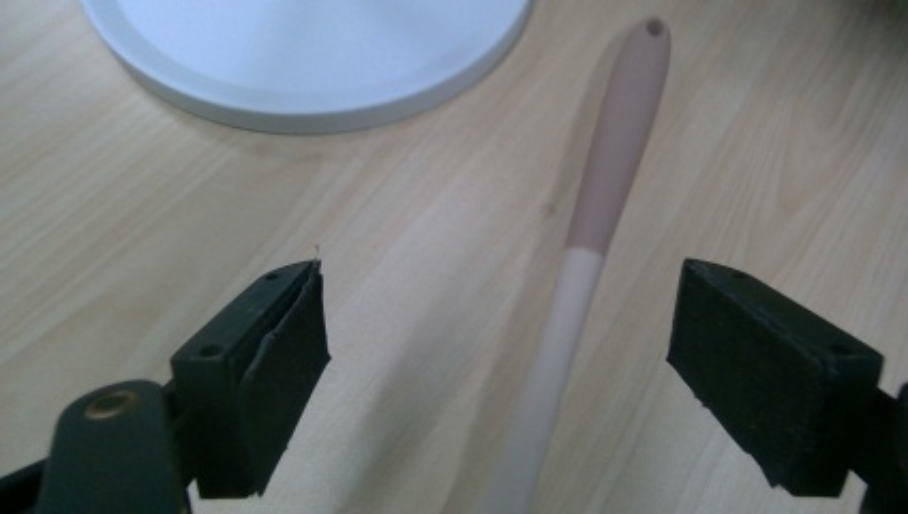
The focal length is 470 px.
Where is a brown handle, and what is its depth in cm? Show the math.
Location: (641, 65)
Edges: (597, 127), (646, 142)
Span in the image = sqrt((646 - 597)^2 + (142 - 127)^2) = 51 px
True span ≈ 2.2 cm
Distance from the camera = focal length * true span / span in the image = 470 * 2.2 / 51 = 20.3 cm
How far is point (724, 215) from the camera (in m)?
0.190
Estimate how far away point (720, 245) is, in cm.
18.5
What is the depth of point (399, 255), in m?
0.176
